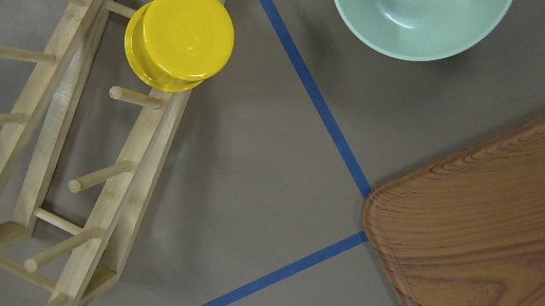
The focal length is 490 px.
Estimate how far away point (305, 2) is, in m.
0.437
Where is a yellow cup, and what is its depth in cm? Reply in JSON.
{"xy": [179, 38], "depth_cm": 34.8}
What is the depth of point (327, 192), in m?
0.445
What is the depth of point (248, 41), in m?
0.449
